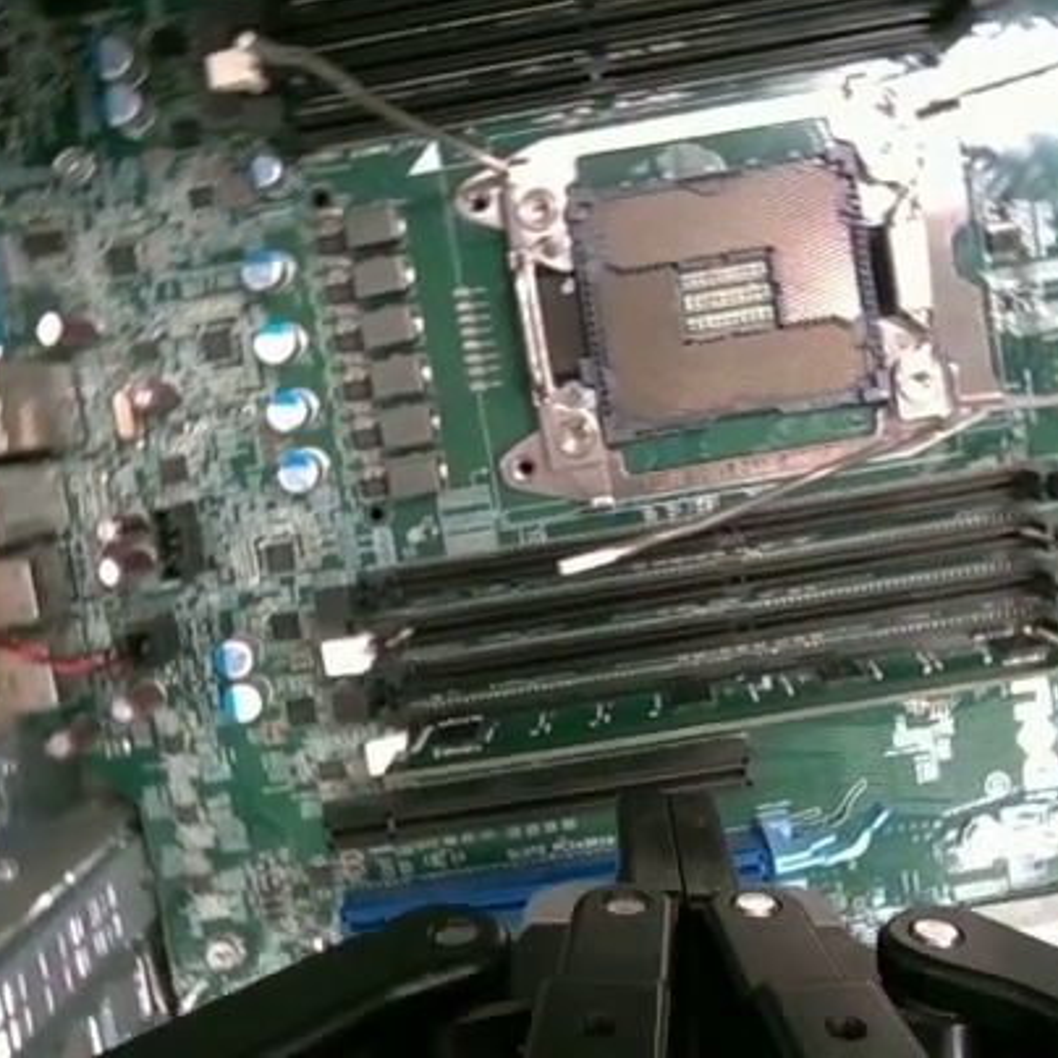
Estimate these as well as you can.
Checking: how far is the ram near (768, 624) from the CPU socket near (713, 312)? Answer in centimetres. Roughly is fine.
about 7 cm
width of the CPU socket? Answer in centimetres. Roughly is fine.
about 6 cm
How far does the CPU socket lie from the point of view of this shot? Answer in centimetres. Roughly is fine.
about 21 cm
